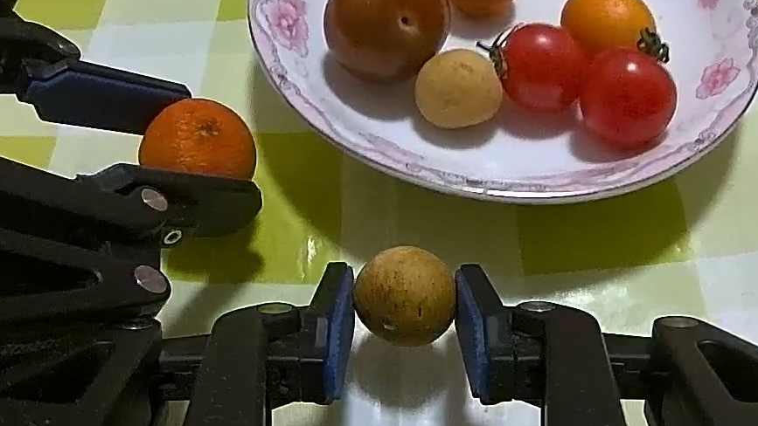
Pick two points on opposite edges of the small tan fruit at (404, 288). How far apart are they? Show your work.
Physical span ≈ 2.2 cm
Edge pixels: (404, 246), (404, 345)
Span in the image = 345 - 246 = 99 px
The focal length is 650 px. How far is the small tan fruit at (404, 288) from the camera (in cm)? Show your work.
Depth = focal length * physical span / span in the image = 650 * 2.2 / 99 = 14.4 cm
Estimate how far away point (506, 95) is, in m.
0.218
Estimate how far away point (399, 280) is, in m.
0.134
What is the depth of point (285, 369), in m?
0.092
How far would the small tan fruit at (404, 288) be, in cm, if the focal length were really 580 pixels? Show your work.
Depth = focal length * physical span / span in the image = 580 * 2.2 / 99 = 12.9 cm
